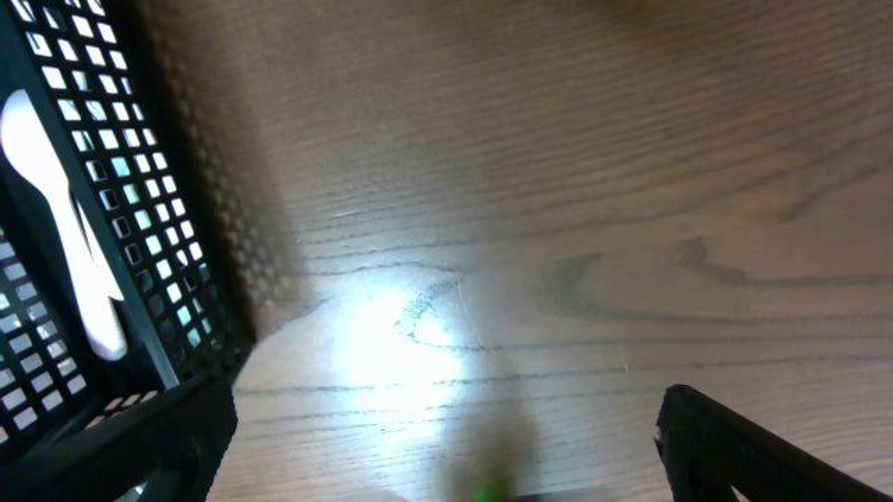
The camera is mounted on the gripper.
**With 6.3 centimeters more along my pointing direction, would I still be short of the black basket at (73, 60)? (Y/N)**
Y

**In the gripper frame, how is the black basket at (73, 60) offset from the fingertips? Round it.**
left 0.15 meters, up 0.07 meters, forward 0.13 meters

